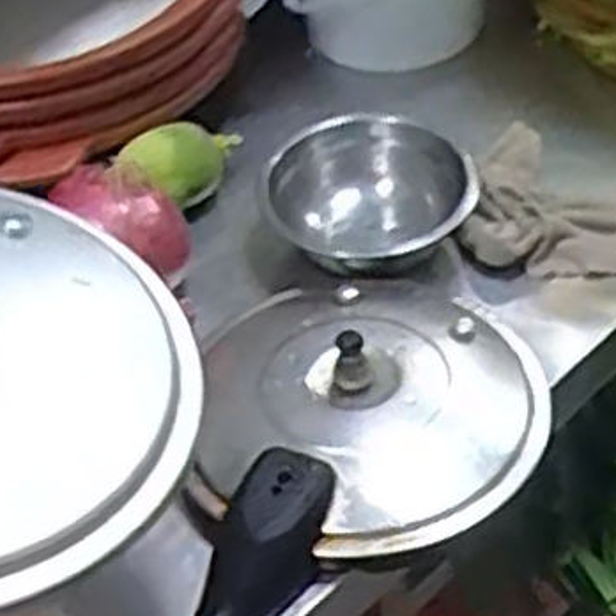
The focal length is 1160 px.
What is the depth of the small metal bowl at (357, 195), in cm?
94.4
